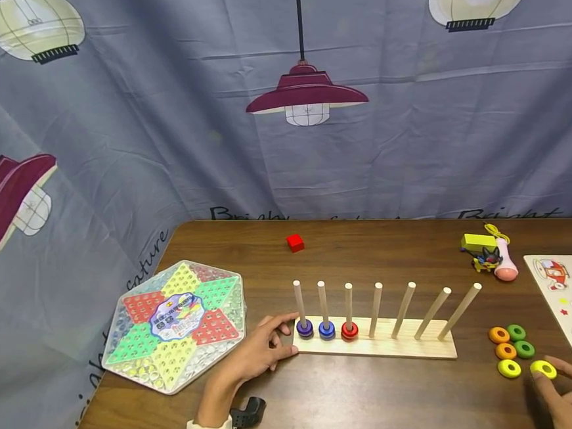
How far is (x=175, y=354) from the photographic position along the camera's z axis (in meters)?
0.567

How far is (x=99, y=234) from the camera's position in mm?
558

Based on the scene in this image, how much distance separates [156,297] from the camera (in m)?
0.663

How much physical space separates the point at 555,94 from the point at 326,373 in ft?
2.100

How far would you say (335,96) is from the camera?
511 mm

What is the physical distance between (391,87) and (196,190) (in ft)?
1.588

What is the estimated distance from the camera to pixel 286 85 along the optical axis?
49.7 cm

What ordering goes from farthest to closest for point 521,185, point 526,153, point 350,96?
1. point 521,185
2. point 526,153
3. point 350,96

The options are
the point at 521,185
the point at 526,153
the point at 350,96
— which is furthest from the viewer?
the point at 521,185

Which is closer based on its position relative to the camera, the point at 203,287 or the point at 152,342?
the point at 152,342

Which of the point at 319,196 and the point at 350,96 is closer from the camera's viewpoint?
the point at 350,96

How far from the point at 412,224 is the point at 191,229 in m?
0.545

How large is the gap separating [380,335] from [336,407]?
0.145 m

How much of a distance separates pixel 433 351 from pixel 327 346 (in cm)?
17.9

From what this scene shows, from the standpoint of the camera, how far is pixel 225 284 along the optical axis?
660 millimetres

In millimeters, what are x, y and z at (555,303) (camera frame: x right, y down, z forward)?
(501, 184, 547)

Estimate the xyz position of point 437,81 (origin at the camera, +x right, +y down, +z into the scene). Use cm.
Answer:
(24.5, -23.9, 48.3)

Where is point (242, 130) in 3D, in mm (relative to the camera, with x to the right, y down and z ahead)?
(-79, -171, 573)

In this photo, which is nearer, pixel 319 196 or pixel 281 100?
pixel 281 100

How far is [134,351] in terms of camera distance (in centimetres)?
58.2

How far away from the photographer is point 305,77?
0.488m

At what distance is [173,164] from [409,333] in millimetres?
595

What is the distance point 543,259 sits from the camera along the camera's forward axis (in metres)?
0.613
